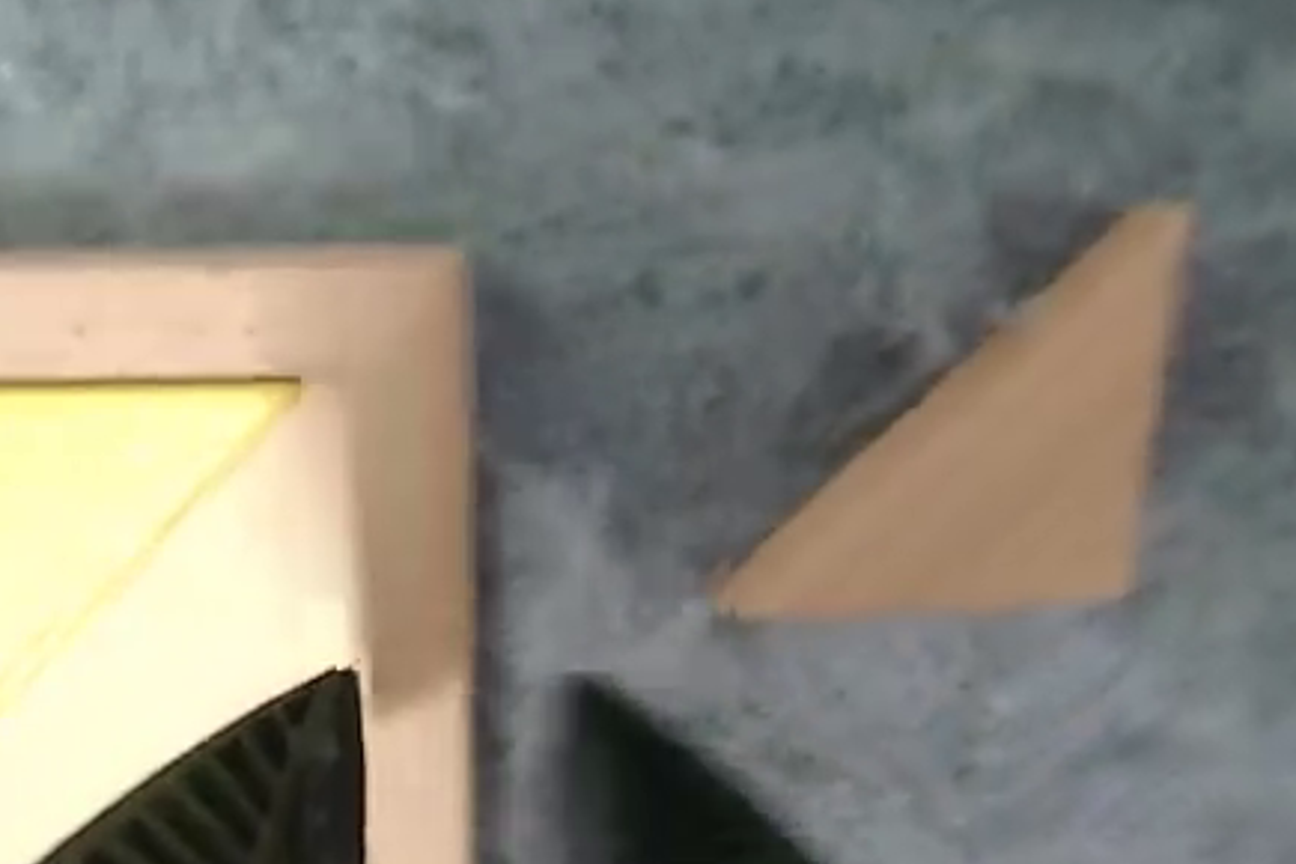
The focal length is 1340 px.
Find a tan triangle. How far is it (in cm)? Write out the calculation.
Pixel: (996, 490)
Opposite edges: (934, 387), (1122, 594)
Apparent size = sqrt((1122 - 934)^2 + (594 - 387)^2) = 280 px
Actual size: about 2.5 cm
Depth = focal length * actual size / apparent size = 1340 * 2.5 / 280 = 12.0 cm
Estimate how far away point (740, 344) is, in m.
0.121
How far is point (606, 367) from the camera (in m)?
0.123
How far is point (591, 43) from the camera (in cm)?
11.3
